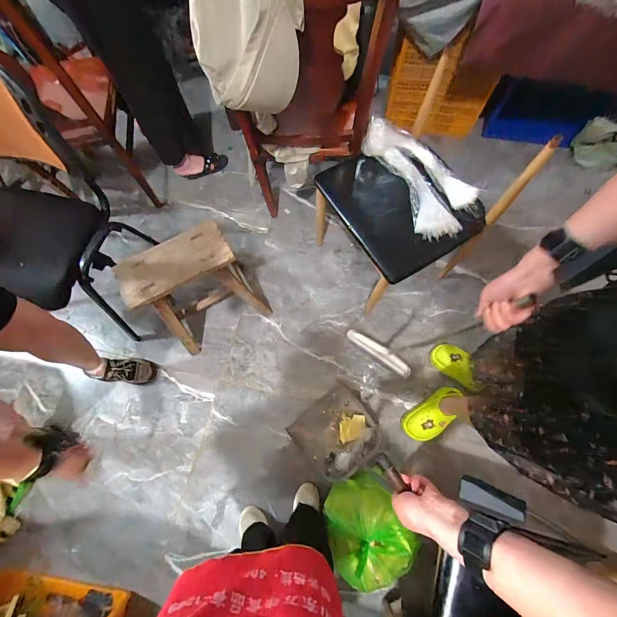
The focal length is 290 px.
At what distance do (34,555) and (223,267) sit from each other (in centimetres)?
127.5

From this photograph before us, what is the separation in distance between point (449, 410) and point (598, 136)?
1676 mm

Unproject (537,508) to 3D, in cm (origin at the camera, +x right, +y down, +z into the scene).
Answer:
(74.4, 65.1, 95.5)

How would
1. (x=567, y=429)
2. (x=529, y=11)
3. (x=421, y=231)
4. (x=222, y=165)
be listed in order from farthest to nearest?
1. (x=222, y=165)
2. (x=529, y=11)
3. (x=421, y=231)
4. (x=567, y=429)

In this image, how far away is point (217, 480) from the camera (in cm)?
112.6

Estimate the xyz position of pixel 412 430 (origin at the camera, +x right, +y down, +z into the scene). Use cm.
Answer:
(38.6, 45.6, 109.3)

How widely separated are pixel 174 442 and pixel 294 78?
130.7 cm

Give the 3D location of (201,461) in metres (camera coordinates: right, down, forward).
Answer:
(-0.418, 0.599, 1.151)

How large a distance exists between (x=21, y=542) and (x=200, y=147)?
195.1cm

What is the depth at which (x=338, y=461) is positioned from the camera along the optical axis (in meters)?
1.041

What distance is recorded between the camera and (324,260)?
4.772ft

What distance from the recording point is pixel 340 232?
1.518m

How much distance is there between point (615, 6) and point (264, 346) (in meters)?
1.661

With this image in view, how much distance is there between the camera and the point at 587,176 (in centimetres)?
162.9

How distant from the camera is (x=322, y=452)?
107.3 centimetres

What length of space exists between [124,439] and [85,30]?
156.7 cm

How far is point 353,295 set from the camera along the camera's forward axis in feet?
4.491

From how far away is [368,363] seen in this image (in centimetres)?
126.3

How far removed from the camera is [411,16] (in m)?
1.189

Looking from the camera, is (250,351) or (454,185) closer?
(454,185)

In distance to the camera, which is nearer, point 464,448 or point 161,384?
point 464,448

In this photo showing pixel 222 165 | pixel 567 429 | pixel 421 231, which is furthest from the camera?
pixel 222 165

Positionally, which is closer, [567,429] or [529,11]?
[567,429]
